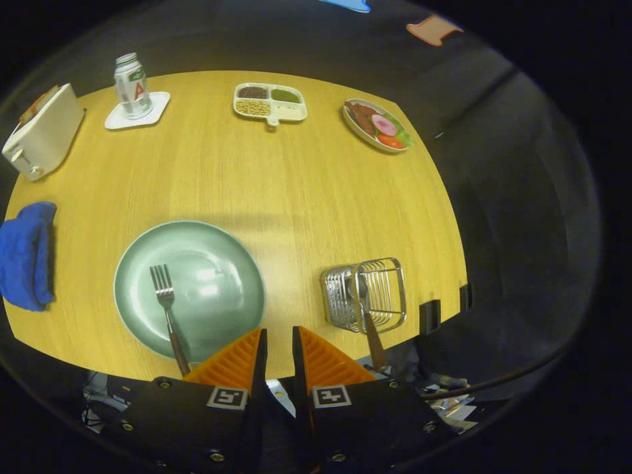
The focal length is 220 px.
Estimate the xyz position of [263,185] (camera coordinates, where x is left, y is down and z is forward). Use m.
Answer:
(0.082, -0.095, 0.332)

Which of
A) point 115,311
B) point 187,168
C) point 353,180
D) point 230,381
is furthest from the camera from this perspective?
point 353,180

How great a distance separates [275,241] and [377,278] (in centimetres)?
18.8

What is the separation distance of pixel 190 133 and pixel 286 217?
26.1 cm

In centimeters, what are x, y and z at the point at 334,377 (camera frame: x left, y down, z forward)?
(-1.2, 7.5, 8.0)

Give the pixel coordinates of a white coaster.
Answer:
[116, 120]

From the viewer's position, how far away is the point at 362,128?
45.6 cm

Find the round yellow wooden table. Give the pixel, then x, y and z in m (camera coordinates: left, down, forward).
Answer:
[277,190], at (0.060, -0.087, 0.339)

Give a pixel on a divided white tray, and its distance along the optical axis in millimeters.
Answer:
(271, 102), 382 millimeters

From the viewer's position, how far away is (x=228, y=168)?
315mm

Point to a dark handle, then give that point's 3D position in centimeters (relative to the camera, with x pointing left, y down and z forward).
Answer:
(179,350), at (14.9, 15.0, 17.6)

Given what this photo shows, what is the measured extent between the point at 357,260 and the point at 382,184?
0.208m

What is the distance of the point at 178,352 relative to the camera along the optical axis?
0.567 feet

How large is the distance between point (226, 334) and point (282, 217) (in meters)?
0.212

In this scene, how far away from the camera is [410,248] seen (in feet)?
1.399

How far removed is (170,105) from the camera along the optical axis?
0.987ft

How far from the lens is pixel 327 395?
0.063m

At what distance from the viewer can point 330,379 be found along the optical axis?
79mm

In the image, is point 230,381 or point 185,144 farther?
point 185,144

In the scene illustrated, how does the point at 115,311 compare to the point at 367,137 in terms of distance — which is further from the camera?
the point at 367,137

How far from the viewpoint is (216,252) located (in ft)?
0.859

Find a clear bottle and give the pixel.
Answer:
(132,86)

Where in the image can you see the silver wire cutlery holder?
(365, 293)
